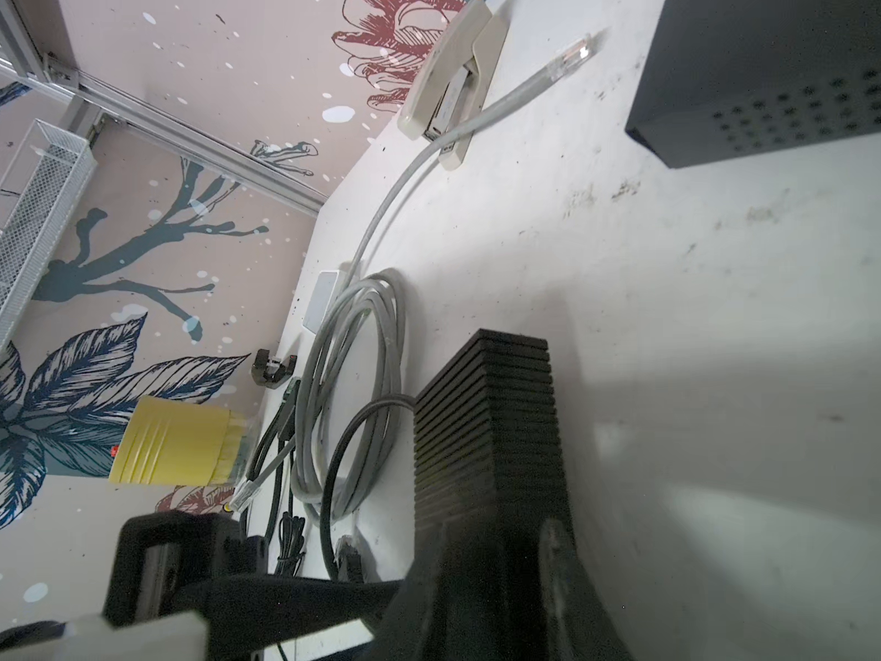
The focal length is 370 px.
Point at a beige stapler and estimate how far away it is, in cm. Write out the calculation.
Position in the image: (445, 98)
Edge pixels: (427, 59), (488, 89)
Span in pixels = sqrt((488 - 427)**2 + (89 - 59)**2) = 68 px
Actual span ~ 4.6 cm
Depth = focal length * actual span / span in pixels = 370 * 4.6 / 68 = 25.0 cm
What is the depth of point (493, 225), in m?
0.214
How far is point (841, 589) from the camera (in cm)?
7.4
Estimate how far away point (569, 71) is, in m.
0.196
